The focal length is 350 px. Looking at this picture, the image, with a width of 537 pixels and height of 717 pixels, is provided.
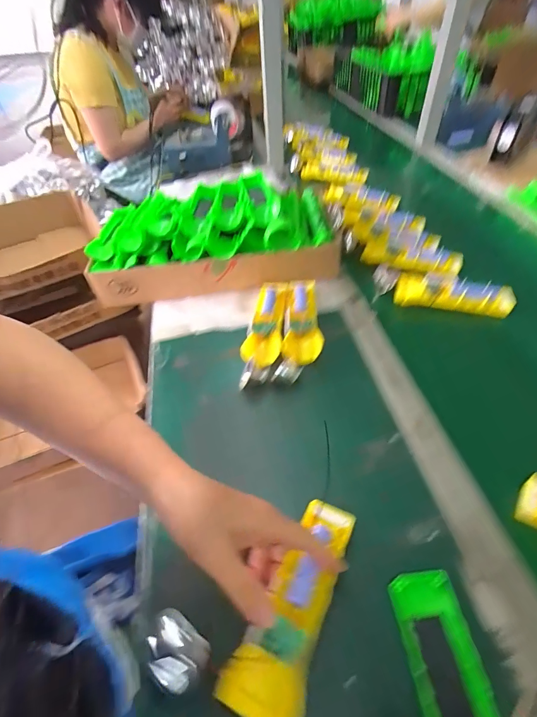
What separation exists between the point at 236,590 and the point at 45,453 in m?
0.516

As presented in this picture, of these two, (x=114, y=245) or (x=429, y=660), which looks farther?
(x=114, y=245)

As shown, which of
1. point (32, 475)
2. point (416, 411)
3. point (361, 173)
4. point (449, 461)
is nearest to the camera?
point (449, 461)

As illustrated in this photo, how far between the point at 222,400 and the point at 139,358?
42.1cm

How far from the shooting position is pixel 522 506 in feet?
1.114

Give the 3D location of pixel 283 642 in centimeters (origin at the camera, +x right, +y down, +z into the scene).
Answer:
(1.2, 21.4, 26.8)

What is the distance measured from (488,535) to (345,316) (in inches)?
12.68

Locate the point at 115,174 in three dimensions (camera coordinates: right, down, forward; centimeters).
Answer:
(-54.5, -65.3, 125.9)

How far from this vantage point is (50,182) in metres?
0.941

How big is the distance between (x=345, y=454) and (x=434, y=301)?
29.8cm

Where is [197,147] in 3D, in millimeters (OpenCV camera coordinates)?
(-194, -577, 967)

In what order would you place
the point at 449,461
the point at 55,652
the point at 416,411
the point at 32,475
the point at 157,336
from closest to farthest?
the point at 55,652, the point at 449,461, the point at 416,411, the point at 157,336, the point at 32,475

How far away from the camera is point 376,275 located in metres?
0.584

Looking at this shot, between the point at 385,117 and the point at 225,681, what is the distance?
1514 mm

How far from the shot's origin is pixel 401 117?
1231mm

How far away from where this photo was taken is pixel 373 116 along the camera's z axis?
1265mm

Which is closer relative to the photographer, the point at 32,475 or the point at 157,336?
the point at 157,336

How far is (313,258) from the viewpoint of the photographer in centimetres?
58.1

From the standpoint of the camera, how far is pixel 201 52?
1.822 m

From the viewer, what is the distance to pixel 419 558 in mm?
315

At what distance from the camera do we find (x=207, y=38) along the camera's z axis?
1.881 metres

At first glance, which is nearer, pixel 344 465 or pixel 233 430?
pixel 344 465

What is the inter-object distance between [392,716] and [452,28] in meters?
1.231
